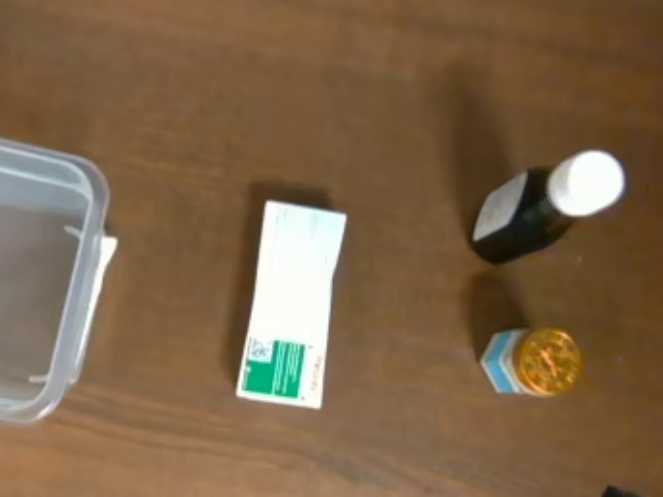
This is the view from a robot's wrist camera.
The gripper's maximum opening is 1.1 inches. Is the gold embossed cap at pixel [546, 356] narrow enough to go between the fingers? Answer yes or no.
No

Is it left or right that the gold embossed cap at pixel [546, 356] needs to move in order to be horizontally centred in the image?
left

